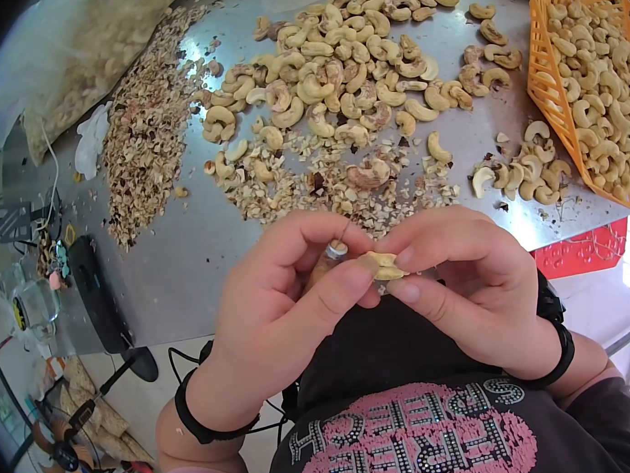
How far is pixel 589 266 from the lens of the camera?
0.350 m

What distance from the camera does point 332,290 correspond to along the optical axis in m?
0.123

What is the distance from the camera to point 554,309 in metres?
0.168

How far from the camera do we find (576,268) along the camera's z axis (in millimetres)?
362

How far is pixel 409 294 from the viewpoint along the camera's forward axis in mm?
125

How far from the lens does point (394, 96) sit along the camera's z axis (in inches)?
7.21

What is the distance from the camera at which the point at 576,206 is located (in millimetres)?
170

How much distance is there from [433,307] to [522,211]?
142 millimetres

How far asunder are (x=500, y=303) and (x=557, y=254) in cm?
42.2

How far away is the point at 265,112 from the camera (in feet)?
0.710

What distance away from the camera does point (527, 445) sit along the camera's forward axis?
10.4 centimetres

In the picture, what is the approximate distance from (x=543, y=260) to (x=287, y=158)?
463 mm

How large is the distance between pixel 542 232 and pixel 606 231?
0.394 metres

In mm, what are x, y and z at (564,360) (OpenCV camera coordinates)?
(188, 98, 136)

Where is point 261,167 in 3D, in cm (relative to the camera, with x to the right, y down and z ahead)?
(-4.5, -5.5, 22.1)

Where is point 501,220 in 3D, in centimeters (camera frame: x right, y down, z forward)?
(15.0, -1.5, 19.1)

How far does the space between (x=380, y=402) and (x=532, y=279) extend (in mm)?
159

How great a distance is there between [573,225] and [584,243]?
0.314 m
